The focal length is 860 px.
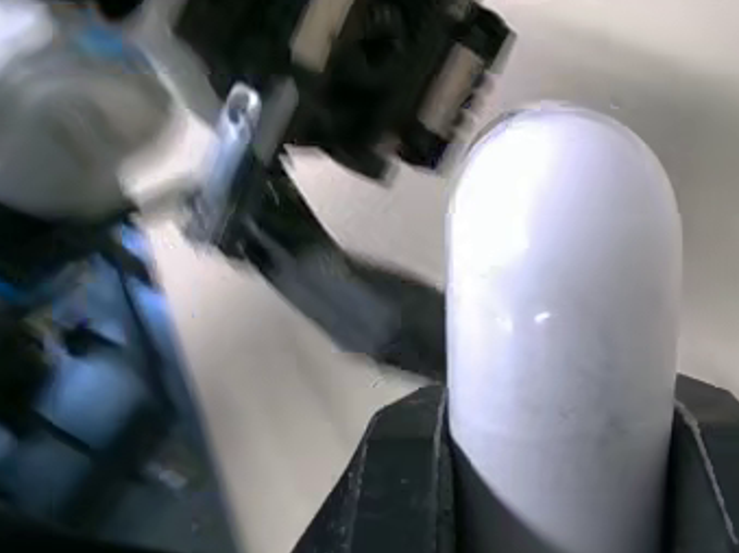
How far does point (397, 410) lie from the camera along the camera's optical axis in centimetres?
8.2

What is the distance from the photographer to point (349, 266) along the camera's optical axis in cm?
15.9

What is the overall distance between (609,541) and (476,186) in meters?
0.03

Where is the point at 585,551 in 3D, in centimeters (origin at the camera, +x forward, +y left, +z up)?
(7.0, -1.8, -2.3)

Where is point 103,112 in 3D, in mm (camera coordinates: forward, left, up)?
(250, 73, 45)

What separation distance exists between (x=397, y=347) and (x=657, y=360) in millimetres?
79

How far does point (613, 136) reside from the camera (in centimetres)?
7.4

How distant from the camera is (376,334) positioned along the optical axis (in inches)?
5.89

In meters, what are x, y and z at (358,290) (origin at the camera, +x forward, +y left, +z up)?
(0.153, 0.002, -0.003)

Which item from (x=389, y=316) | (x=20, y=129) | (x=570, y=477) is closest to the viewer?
(x=570, y=477)

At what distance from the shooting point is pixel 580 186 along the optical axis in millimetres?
72

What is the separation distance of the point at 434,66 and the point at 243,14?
0.126 feet

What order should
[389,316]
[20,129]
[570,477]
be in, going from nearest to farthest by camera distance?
[570,477]
[389,316]
[20,129]

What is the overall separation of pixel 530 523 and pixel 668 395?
0.02 metres

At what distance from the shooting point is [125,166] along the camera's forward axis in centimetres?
27.1

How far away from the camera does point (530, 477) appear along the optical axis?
0.230ft

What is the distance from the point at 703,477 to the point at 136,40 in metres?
0.13

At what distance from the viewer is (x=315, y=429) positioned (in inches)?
11.45

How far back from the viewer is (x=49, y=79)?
23.7 cm

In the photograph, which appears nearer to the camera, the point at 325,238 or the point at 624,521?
the point at 624,521

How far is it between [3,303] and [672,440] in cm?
26.7

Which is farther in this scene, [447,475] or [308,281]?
[308,281]

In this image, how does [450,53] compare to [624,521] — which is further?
[450,53]
